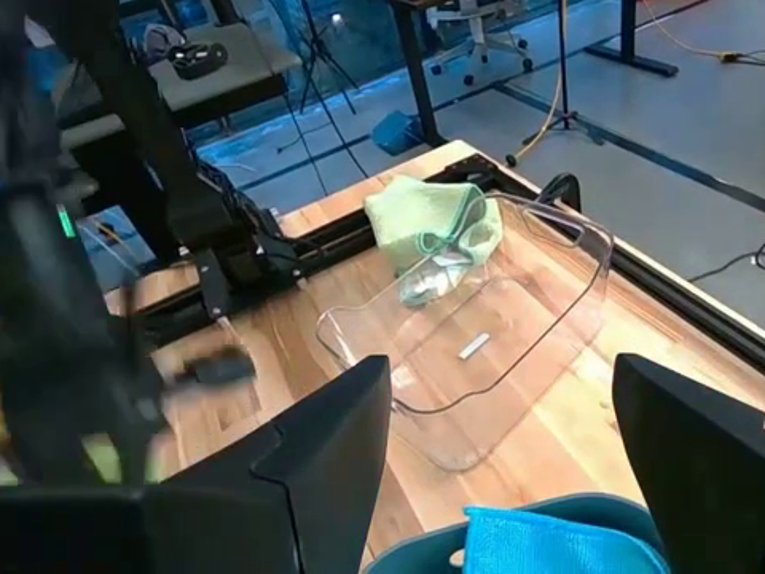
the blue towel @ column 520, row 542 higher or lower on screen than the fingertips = lower
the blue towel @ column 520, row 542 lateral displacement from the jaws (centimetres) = 2 to the right
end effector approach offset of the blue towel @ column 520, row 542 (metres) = 0.12
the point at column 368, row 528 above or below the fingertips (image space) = below
